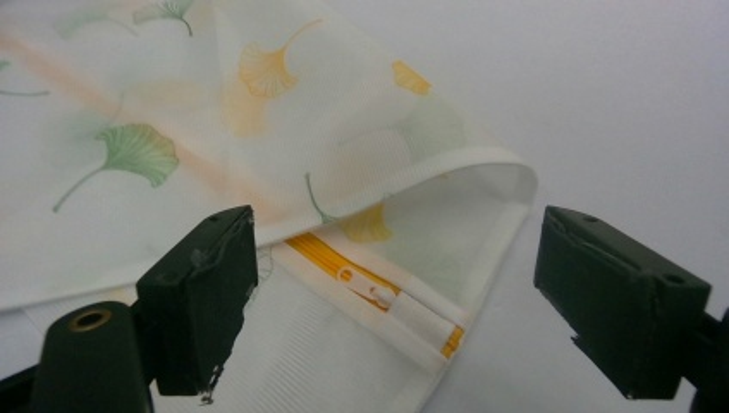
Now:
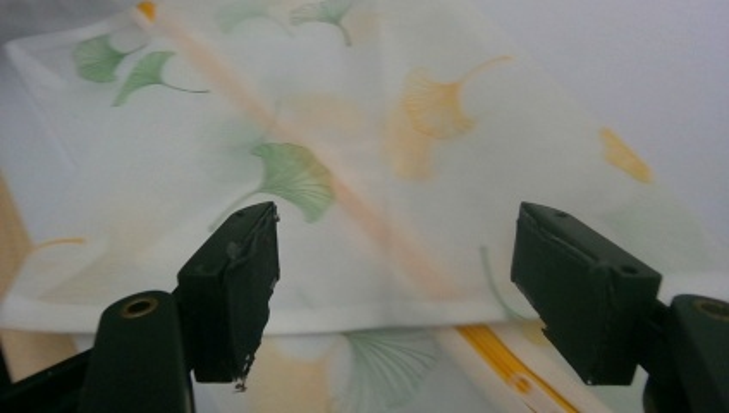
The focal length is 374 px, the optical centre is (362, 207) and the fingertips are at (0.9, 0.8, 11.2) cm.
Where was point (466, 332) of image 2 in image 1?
[296, 243]
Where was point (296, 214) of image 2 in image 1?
[143, 182]
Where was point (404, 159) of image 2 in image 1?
[240, 119]
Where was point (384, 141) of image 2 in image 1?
[223, 108]
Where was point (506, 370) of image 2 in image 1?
[333, 267]
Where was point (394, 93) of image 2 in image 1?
[231, 68]
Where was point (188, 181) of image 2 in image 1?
[29, 173]
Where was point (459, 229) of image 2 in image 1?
[287, 164]
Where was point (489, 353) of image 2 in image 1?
[317, 257]
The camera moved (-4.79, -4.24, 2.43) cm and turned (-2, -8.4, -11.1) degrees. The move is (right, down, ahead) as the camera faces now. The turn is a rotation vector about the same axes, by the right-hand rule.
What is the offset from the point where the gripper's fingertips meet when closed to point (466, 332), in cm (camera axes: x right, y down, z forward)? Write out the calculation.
Same point in image 1: (296, 243)
Lens distortion: small
Without the rotation = (296, 243) rotated by (2, 8.4, 11.1) degrees = (347, 222)
Shift in x = 347 - 466 = -119 px
Pixels from centre = 347 - 362 = -15 px
Depth = (focal length * move right - pixels from centre * move ahead) / shift = (374 * (-4.79) - (-15) * 2.43) / (-119) = (-1791.46 - (-36.45)) / (-119) = -1755.01 / (-119) = 14.7 cm
Right of the camera = (x - centre x) * depth / focal length = (466 - 362) * 14.7 / 374 = 4.1 cm
Down from the camera = (y - centre y) * depth / focal length = (332 - 207) * 14.7 / 374 = 4.9 cm
From the fingertips = (right, down, depth) - fingertips = (4.1, 4.9, 14.7) - (0.9, 0.8, 11.2) = (3.2, 4.1, 3.5) cm
Between the fingers? no
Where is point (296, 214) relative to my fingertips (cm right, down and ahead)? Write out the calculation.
Same point in image 1: (143, 182)
Lens distortion: small
Without the rotation = (143, 182) rotated by (2, 8.4, 11.1) degrees = (219, 137)
Shift in x = 219 - 296 = -77 px
Pixels from centre = 219 - 362 = -143 px
Depth = (focal length * move right - pixels from centre * move ahead) / shift = (374 * (-4.79) - (-143) * 2.43) / (-77) = (-1791.46 - (-347.49)) / (-77) = -1443.97 / (-77) = 18.8 cm
Right of the camera = (x - centre x) * depth / focal length = (296 - 362) * 18.8 / 374 = -3.3 cm
Down from the camera = (y - centre y) * depth / focal length = (214 - 207) * 18.8 / 374 = 0.4 cm
From the fingertips = (right, down, depth) - fingertips = (-3.3, 0.4, 18.8) - (0.9, 0.8, 11.2) = (-4.2, -0.4, 7.6) cm
Between the fingers? no
